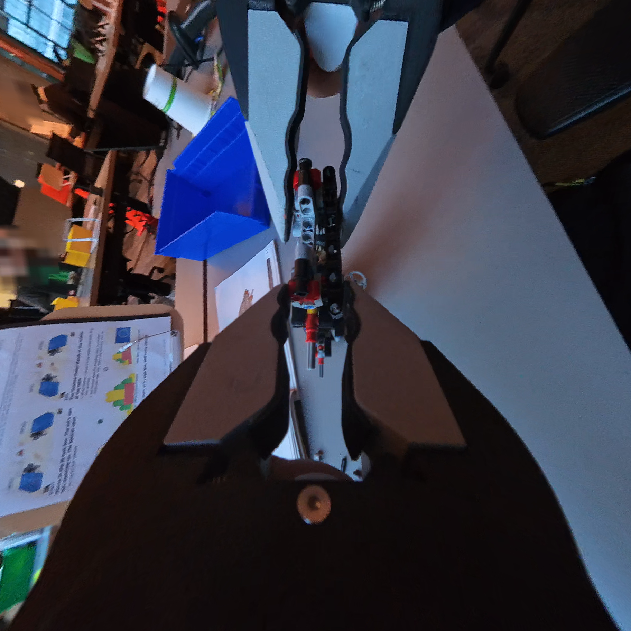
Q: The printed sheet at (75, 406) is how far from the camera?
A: 458 millimeters.
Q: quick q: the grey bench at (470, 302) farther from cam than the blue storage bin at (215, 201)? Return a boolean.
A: False
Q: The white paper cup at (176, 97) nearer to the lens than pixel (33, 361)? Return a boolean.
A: False
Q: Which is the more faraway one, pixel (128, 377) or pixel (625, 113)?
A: Pixel (625, 113).
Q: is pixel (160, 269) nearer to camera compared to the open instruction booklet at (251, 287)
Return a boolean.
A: False
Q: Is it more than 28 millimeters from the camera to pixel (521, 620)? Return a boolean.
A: True
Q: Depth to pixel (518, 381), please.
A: 226 millimeters.
